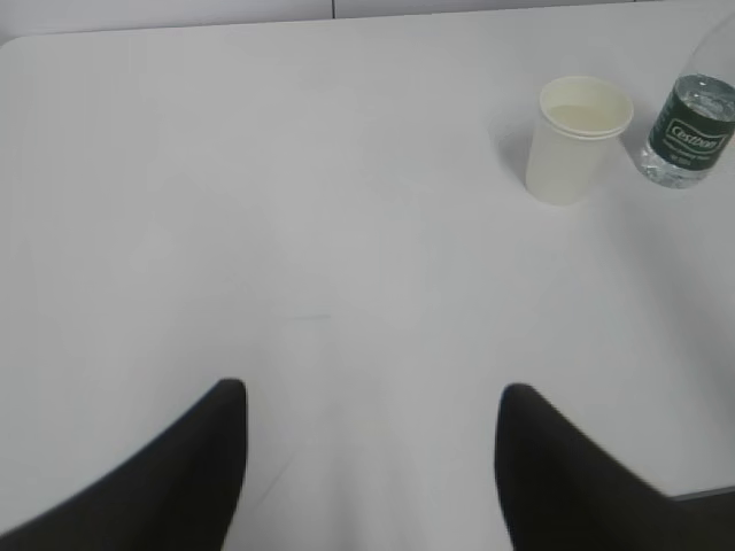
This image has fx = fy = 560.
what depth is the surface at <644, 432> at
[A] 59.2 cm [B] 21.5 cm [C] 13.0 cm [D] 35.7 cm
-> [D] 35.7 cm
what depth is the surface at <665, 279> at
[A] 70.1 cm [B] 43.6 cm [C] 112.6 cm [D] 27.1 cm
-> [B] 43.6 cm
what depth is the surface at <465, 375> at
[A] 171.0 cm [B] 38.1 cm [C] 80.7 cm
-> [B] 38.1 cm
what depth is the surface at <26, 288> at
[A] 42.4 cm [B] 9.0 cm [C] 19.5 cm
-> [A] 42.4 cm
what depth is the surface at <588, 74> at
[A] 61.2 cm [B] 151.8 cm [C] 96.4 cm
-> [A] 61.2 cm
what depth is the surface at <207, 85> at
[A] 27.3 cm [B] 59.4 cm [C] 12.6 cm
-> [B] 59.4 cm
